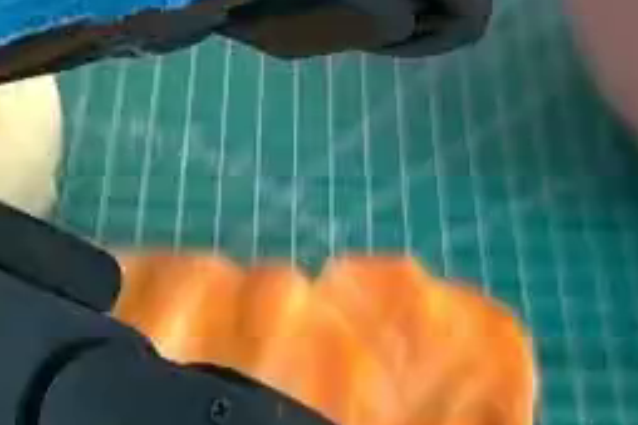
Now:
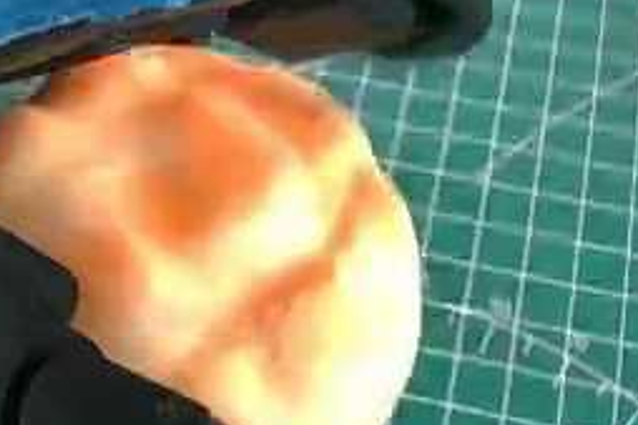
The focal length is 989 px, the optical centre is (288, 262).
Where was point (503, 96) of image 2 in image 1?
out of view
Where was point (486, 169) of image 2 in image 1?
hidden
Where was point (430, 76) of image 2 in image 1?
out of view
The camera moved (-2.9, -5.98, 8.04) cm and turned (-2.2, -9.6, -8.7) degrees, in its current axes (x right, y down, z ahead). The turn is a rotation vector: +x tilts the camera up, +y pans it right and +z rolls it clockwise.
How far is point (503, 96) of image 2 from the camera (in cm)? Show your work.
Same point in image 1: out of view, so can't triangulate
Depth by eye ~ 21.0 cm
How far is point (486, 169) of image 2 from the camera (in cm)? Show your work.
Same point in image 1: hidden, so can't triangulate
Depth by eye ~ 20.0 cm
